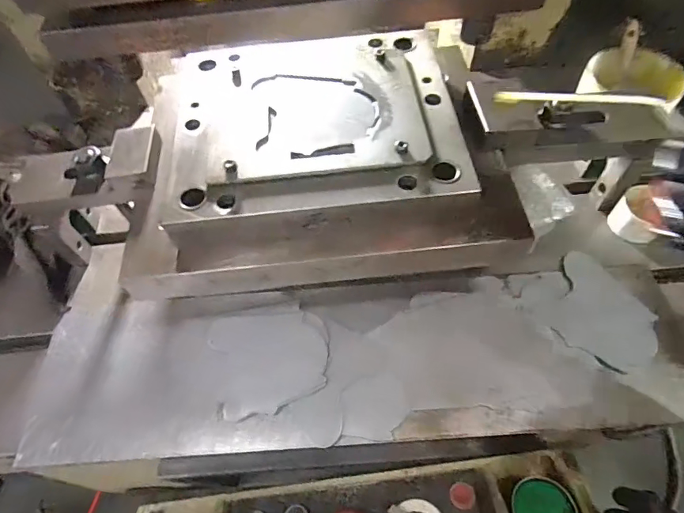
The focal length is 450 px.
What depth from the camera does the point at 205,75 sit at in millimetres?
564

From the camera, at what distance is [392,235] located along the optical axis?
20.03 inches

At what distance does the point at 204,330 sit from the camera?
1.924 ft

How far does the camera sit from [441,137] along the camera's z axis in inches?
18.89

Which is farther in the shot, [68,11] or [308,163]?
[308,163]

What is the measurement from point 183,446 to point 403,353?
0.28 meters

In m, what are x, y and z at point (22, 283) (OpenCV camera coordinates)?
(-0.474, 0.040, 0.654)

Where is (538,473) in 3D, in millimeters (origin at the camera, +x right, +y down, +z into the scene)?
(235, 258, 547)

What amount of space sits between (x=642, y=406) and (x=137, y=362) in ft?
1.99

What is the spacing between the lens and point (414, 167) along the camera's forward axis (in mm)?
460

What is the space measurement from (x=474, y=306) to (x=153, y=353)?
415mm

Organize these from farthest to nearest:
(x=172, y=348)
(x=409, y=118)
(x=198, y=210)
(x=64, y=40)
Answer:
(x=64, y=40) → (x=172, y=348) → (x=409, y=118) → (x=198, y=210)

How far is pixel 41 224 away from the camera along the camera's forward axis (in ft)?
1.85

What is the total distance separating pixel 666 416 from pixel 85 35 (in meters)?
1.02

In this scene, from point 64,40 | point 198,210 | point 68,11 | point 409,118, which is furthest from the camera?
point 64,40

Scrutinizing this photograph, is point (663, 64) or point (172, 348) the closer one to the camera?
point (172, 348)

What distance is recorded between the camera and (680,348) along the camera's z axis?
57.9 centimetres

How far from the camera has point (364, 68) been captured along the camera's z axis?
0.55m

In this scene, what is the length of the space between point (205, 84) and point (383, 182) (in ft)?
0.90

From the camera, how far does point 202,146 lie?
0.50 m

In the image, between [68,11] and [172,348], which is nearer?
[68,11]

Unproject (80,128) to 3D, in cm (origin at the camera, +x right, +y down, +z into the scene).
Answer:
(-48.5, -23.8, 81.4)

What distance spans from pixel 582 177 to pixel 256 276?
52.8 centimetres
